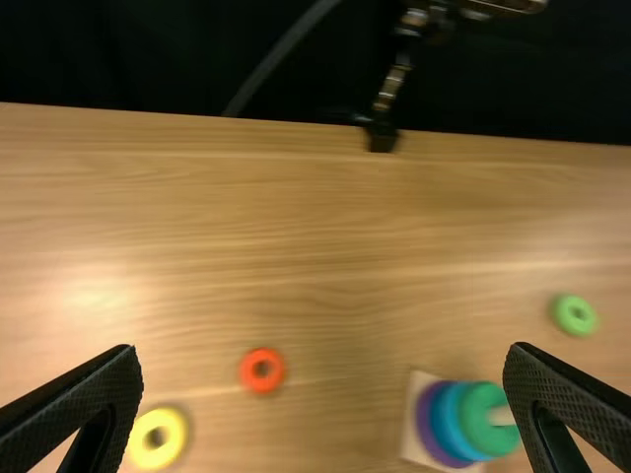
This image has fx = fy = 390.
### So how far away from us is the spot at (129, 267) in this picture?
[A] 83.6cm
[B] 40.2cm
[B]

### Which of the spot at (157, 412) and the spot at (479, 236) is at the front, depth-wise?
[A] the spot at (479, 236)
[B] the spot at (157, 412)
[B]

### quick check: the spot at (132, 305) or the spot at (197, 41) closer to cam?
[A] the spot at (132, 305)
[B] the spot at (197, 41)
[A]

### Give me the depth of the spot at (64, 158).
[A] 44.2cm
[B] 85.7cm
[A]

